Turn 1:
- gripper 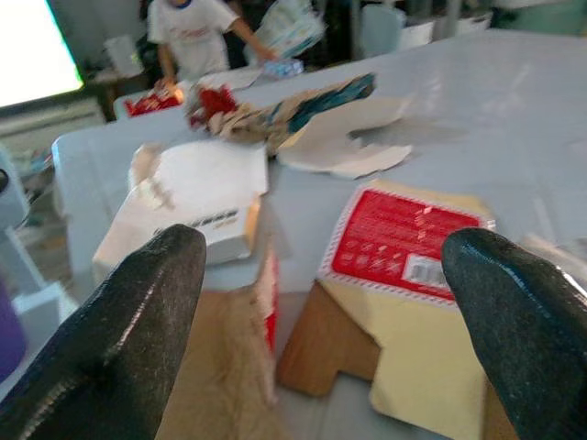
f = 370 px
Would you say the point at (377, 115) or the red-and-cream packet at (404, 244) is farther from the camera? The point at (377, 115).
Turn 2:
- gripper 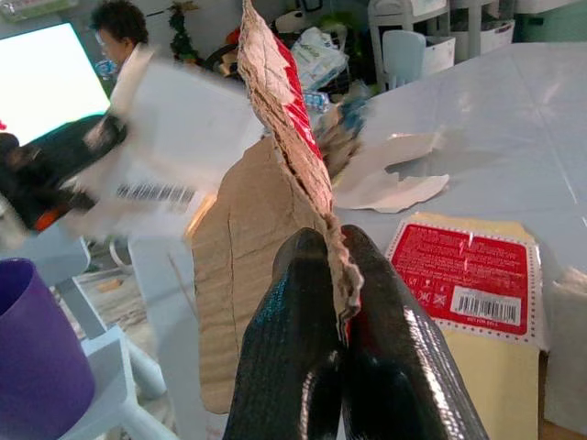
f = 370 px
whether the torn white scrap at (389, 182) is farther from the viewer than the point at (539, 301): Yes.
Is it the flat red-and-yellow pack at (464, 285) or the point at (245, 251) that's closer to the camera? The point at (245, 251).
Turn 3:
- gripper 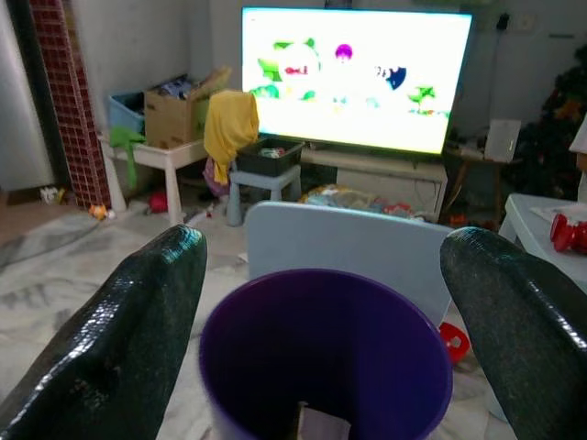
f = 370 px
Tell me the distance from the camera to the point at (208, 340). Roughly 39.5 cm.
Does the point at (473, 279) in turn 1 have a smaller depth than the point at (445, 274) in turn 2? Yes.
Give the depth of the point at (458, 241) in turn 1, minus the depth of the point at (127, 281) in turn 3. 2.6 cm.
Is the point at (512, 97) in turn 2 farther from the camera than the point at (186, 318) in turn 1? Yes.
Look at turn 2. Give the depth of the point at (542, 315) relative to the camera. Roughly 18.3 cm.
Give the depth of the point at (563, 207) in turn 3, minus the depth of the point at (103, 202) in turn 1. 81.4 cm.
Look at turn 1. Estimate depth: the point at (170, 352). Roughly 7.5 cm.
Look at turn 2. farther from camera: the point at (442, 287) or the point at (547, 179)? The point at (547, 179).
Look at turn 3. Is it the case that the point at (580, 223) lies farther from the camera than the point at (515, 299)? Yes.
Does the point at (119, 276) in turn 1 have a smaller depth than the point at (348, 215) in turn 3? Yes.
